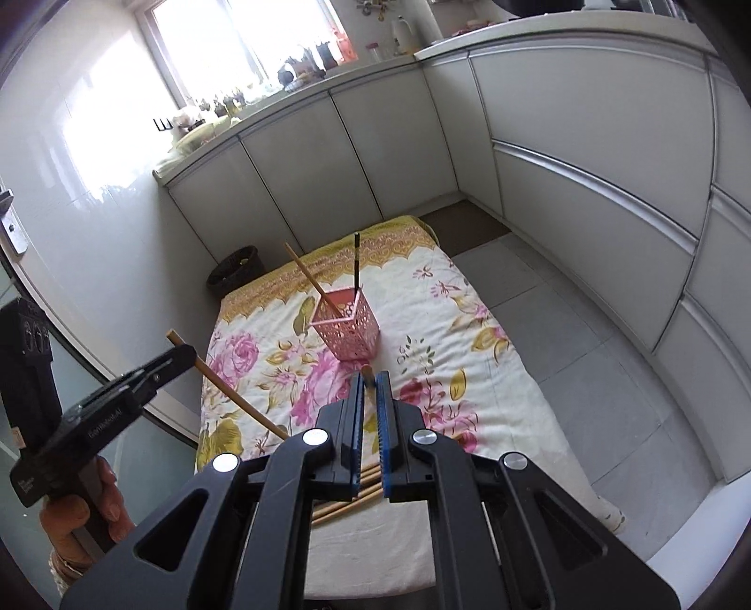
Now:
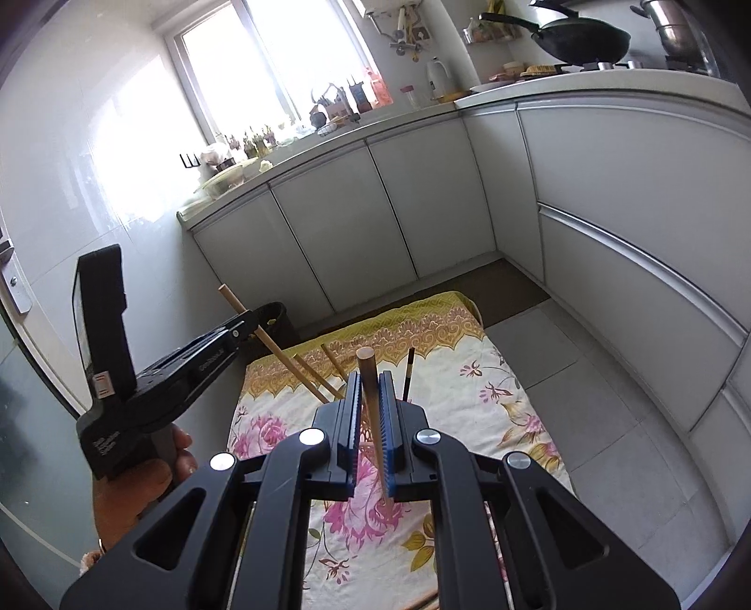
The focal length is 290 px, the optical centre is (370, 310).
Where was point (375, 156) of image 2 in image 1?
[338, 105]
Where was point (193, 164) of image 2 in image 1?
[166, 128]
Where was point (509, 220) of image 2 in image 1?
[468, 160]
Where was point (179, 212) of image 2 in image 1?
[154, 170]
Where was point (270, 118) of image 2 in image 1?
[239, 80]
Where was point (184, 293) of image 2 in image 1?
[161, 242]
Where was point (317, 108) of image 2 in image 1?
[284, 67]
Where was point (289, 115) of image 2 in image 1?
[257, 75]
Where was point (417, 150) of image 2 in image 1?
[378, 99]
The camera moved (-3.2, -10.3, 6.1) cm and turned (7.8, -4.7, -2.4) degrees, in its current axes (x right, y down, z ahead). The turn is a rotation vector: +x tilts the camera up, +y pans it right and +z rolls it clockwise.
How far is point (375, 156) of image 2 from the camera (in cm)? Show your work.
Same point in image 1: (338, 105)
Lens distortion: too large to triangulate
Depth: about 97.8 cm
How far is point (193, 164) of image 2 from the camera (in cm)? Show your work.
Same point in image 1: (166, 128)
Lens distortion: too large to triangulate
Depth: about 116.0 cm
